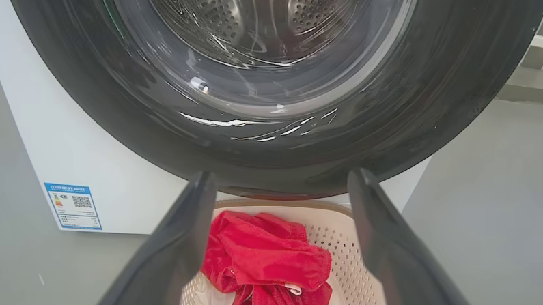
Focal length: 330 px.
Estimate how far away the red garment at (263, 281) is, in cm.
45.3
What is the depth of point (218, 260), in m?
0.474
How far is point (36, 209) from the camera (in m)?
0.602
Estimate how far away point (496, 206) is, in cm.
78.4
